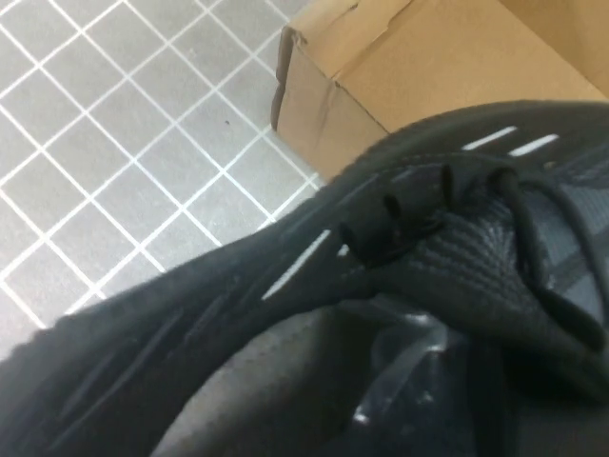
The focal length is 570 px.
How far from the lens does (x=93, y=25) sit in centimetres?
42.0

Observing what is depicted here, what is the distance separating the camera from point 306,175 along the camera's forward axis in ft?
1.347

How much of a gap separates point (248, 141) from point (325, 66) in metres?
0.078

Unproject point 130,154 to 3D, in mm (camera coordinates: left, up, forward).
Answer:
(116, 57, 402)

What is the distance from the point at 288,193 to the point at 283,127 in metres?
0.047

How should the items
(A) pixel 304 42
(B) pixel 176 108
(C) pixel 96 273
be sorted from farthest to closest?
(B) pixel 176 108 > (C) pixel 96 273 > (A) pixel 304 42

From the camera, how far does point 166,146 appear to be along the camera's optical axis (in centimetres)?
40.6

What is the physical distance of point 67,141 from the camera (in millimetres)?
400

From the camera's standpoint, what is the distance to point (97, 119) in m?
0.405

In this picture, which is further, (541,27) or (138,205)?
(541,27)

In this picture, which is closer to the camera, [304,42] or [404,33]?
[304,42]

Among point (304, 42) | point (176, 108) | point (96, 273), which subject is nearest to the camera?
point (304, 42)

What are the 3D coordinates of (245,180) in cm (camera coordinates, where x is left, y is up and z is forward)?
(3.6, 4.0, 40.6)

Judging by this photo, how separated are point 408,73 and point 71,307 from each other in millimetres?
288

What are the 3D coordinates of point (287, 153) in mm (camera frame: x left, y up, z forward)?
(6, 59, 412)

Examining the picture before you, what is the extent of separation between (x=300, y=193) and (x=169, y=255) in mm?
100

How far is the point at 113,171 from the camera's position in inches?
15.68

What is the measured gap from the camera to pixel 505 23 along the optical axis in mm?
435

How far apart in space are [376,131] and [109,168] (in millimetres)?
201

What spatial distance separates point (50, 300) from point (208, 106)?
171 millimetres

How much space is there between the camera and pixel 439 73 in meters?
0.426

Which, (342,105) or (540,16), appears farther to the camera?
(540,16)

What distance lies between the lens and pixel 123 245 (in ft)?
1.274
